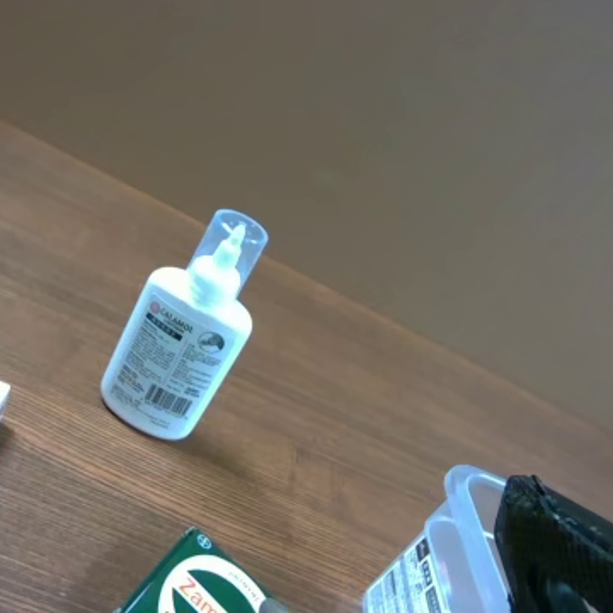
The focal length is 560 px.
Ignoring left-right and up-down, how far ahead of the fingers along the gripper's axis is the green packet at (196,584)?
9.0 centimeters.
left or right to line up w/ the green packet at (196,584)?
Left.
